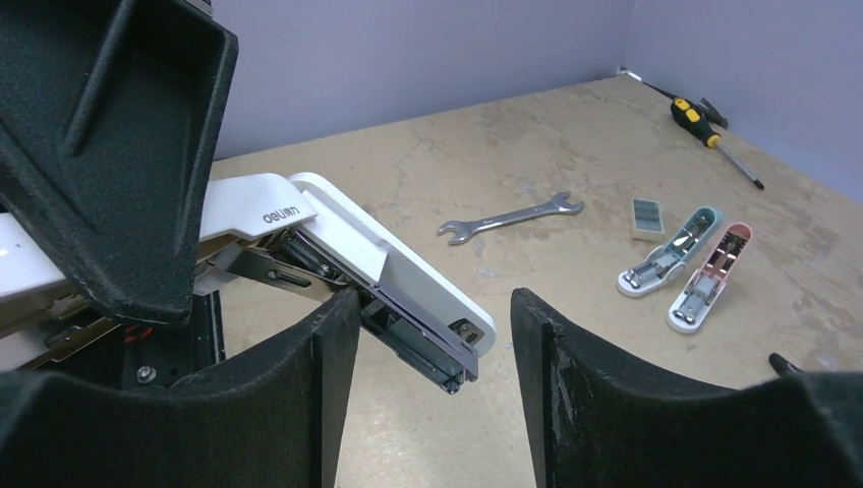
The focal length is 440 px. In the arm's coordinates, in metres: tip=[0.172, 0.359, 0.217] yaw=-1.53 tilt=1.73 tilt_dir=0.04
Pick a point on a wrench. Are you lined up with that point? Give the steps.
Wrench: pixel (465, 229)
Going straight down, the gripper lands at: (436, 336)
Gap right in the picture ≈ 0.025 m
Gap up in the picture ≈ 0.270 m
Picture right, in the arm's axes = (cos(yaw), sin(yaw)) = (cos(-1.53), sin(-1.53)) = (0.041, -0.999)
Picture up, in the arm's axes = (-sin(yaw), cos(yaw)) = (0.999, 0.041)
Move = gap right · picture right + gap up · picture up = 0.025 · (0.041, -0.999) + 0.270 · (0.999, 0.041) = (0.271, -0.014) m
Target = tip + move = (0.172, 0.359) + (0.271, -0.014) = (0.443, 0.345) m
Length of the move = √(0.271² + (-0.014)²) = 0.271 m
Lined up (within 0.02 m)? 0.271 ≥ 0.02, so no
